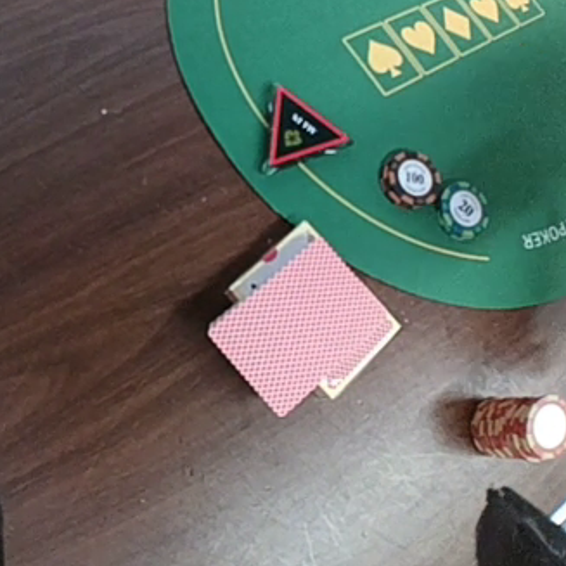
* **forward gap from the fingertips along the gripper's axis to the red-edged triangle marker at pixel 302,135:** 12.3in.
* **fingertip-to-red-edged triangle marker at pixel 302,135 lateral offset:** 1.7in right.
